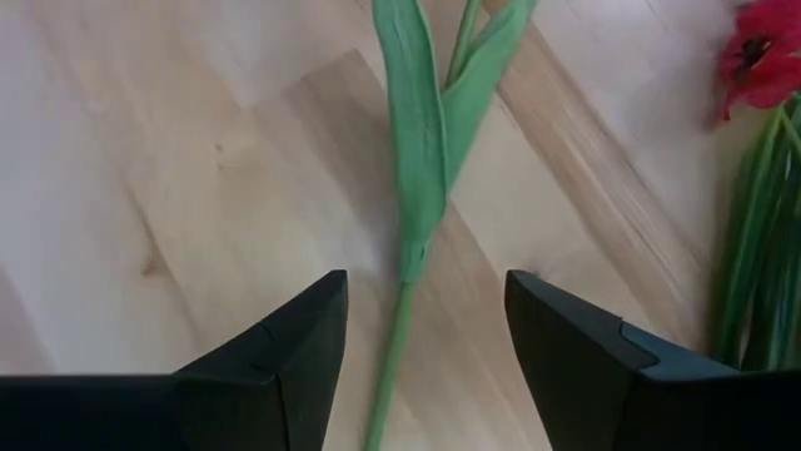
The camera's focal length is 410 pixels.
Q: Tell me the sideways offset of the green stem seen at x=398, y=333 relative to the end effector.
A: Left by 1.1 centimetres.
Q: In the direction the gripper is pointing, how far off is the green stem seen at x=398, y=333?
A: 0.8 centimetres.
Q: In the gripper frame, how far must I translate up or down so I'm aligned with the green stem seen at x=398, y=333?
A: Down by 1.9 centimetres.
